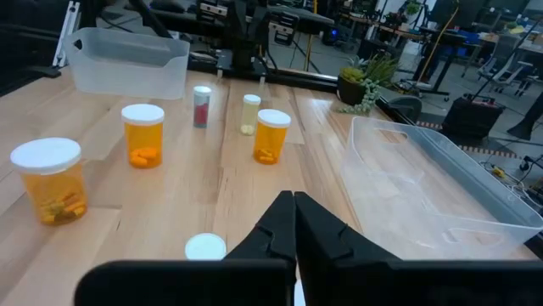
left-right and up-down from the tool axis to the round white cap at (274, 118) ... left: 0.005 m and down: 0.026 m
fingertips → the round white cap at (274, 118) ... 0.250 m
